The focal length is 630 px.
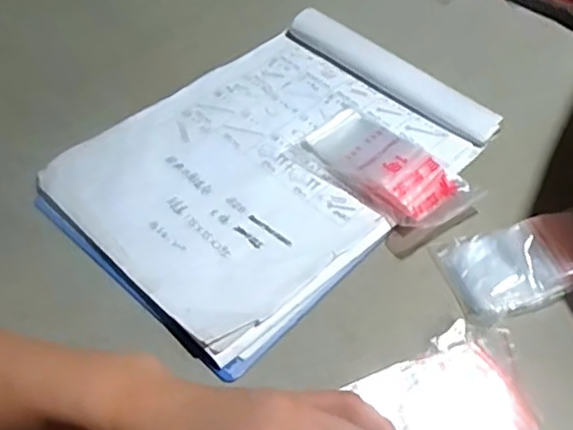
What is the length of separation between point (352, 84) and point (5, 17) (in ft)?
1.17

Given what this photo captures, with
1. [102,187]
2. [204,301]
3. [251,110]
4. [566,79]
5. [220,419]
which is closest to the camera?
[220,419]

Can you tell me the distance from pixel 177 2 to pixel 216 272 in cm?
32.0

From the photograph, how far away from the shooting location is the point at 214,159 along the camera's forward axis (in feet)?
1.61

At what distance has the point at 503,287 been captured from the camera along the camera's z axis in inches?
16.58

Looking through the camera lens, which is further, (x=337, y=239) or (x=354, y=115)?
(x=354, y=115)

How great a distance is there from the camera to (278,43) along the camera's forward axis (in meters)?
0.58

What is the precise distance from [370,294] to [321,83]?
208 millimetres

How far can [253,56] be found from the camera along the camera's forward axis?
56.5 cm

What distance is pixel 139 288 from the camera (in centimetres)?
41.3

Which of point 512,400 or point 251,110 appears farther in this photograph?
point 251,110

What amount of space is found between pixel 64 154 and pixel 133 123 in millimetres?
62

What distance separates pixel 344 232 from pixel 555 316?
0.501 ft

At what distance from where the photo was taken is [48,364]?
337mm

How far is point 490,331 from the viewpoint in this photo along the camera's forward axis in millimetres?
415

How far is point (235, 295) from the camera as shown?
0.41m

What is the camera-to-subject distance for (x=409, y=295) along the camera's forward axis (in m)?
0.43

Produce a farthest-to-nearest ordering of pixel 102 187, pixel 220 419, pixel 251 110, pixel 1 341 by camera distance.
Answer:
1. pixel 251 110
2. pixel 102 187
3. pixel 1 341
4. pixel 220 419

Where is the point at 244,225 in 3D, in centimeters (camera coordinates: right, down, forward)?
(-3.0, 0.8, 45.3)

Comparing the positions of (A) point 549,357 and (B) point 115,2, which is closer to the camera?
(A) point 549,357

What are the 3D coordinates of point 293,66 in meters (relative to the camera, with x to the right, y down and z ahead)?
(0.006, -0.131, 0.558)

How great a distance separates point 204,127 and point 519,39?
12.73 inches

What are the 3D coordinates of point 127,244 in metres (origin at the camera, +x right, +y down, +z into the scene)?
(-0.110, 0.021, 0.432)
